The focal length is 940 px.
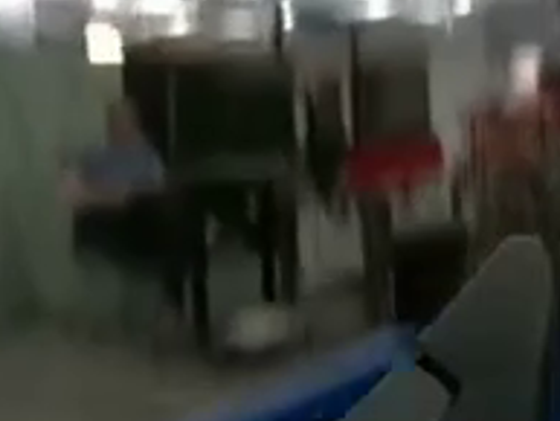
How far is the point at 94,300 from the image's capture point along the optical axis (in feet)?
16.57

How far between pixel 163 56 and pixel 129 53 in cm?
17.4

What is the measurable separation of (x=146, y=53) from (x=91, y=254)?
1039mm

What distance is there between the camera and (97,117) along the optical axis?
4.93 m

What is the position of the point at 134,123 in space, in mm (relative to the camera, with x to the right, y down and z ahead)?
(-697, -444, 4898)

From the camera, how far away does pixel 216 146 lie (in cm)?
483.5

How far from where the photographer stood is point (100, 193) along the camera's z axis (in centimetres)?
497.1

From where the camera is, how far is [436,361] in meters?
0.07

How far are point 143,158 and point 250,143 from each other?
0.54 m

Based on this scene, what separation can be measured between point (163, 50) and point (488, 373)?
487.1 cm

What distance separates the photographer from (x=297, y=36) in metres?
4.72

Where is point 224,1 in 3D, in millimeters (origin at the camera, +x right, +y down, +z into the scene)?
(-264, -1047, 4766)

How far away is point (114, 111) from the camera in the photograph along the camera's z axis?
491.1cm

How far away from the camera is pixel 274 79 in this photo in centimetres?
475.8

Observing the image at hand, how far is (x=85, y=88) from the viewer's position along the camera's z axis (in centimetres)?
492.8

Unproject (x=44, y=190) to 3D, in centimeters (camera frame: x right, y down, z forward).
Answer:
(-113.9, -11.7, 502.7)
